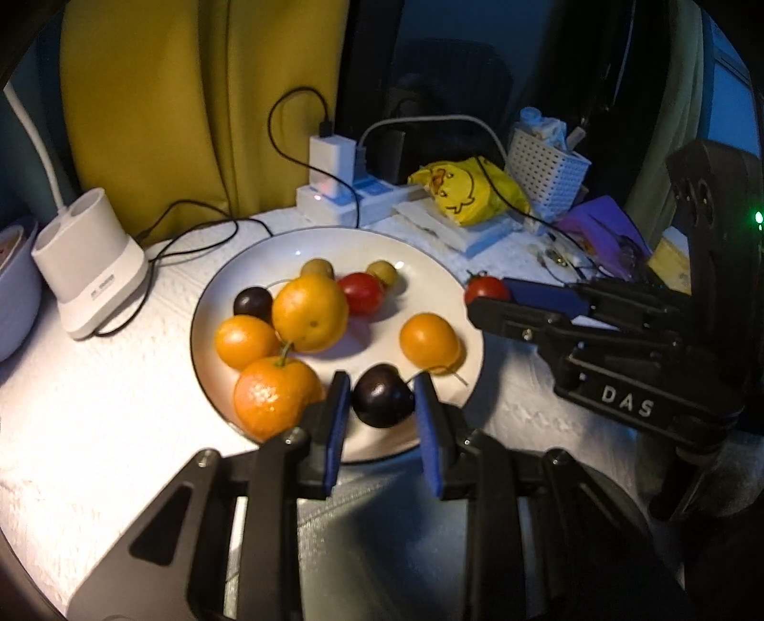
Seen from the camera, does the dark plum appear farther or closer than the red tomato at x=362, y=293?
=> closer
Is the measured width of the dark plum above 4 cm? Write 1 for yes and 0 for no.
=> 0
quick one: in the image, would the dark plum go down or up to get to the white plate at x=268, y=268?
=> up
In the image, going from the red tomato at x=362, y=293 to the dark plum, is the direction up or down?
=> down
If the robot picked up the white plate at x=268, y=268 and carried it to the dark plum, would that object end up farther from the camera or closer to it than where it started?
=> closer
